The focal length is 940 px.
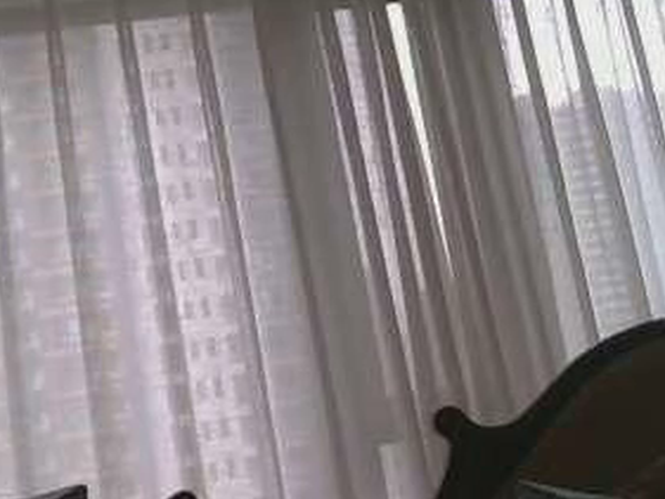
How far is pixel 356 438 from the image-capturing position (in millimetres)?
2395

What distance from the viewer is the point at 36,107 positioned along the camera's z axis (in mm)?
2415

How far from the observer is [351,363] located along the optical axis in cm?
243.3

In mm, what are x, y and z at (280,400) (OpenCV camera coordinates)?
(-137, 388, 2379)

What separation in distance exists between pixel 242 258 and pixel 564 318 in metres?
0.89

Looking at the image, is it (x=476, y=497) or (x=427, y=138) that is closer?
(x=476, y=497)

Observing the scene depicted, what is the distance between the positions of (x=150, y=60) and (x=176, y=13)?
0.506ft

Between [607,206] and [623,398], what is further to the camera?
[607,206]

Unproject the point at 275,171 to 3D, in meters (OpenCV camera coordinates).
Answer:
(-0.156, -0.210, 2.498)

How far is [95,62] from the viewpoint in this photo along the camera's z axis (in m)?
2.47

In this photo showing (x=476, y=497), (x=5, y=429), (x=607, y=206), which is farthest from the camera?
(x=607, y=206)

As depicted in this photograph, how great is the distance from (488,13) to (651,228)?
0.76 metres

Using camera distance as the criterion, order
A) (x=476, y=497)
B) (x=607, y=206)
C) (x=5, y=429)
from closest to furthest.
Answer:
(x=476, y=497) → (x=5, y=429) → (x=607, y=206)

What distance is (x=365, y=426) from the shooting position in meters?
2.41

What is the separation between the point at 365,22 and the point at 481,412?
1.12m

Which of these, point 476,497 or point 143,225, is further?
point 143,225

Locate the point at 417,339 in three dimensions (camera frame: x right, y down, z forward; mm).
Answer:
(221, 237, 2480)

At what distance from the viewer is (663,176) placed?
2707 mm

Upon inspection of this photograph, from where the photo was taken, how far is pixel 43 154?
7.850 ft

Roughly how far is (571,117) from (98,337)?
1451 millimetres

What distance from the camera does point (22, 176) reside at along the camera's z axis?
237.1 centimetres

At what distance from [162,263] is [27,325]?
377mm

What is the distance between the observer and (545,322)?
8.393 feet
